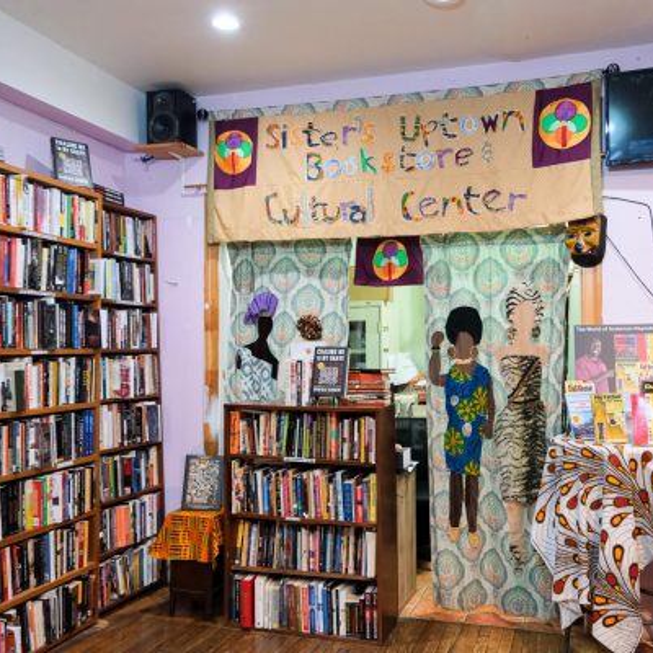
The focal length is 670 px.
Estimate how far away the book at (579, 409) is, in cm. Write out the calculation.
Edges: (580, 381), (579, 438)
Real size ≈ 26.8 cm
Size in pixels = √((580 - 579)² + (438 - 381)²) = 57 px
Depth = focal length × real size / size in pixels = 670 × 26.8 / 57 = 315.0 cm
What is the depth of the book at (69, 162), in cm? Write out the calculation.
Edges: (71, 139), (71, 183)
Real size ≈ 23.0 cm
Size in pixels = 183 - 139 = 44 px
Depth = focal length × real size / size in pixels = 670 × 23.0 / 44 = 350.2 cm
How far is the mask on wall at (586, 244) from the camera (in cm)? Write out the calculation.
Edges: (586, 218), (586, 268)
Real size ≈ 25.6 cm
Size in pixels = 268 - 218 = 50 px
Depth = focal length × real size / size in pixels = 670 × 25.6 / 50 = 343.0 cm
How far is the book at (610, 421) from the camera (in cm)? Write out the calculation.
Edges: (608, 394), (611, 443)
Real size ≈ 22.0 cm
Size in pixels = √((611 - 608)² + (443 - 394)²) = 49 px
Depth = focal length × real size / size in pixels = 670 × 22.0 / 49 = 300.8 cm
